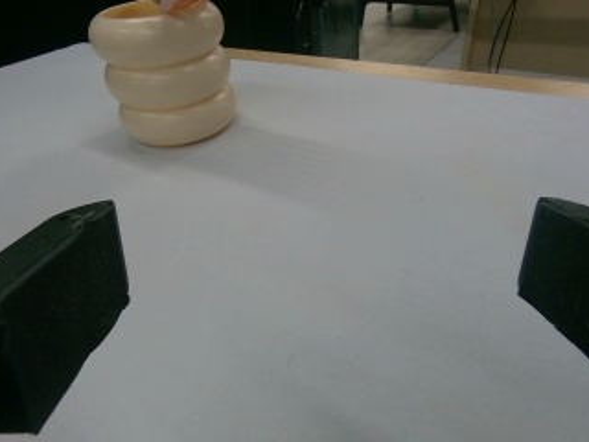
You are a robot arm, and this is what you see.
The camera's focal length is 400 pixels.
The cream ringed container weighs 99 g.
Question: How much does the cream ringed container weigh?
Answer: 99 g

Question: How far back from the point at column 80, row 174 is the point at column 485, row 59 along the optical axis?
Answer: 1072 millimetres

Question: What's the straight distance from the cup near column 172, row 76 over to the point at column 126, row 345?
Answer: 202 millimetres

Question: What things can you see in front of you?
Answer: I can see a cream ringed container with something pinkish-orange in its top, a pale tabletop with a wooden edge, and my two dark gripper fingers.

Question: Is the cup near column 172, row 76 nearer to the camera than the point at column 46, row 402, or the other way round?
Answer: the point at column 46, row 402

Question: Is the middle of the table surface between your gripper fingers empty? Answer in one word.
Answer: Yes

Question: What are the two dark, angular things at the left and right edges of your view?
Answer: They are the fingers of my gripper.

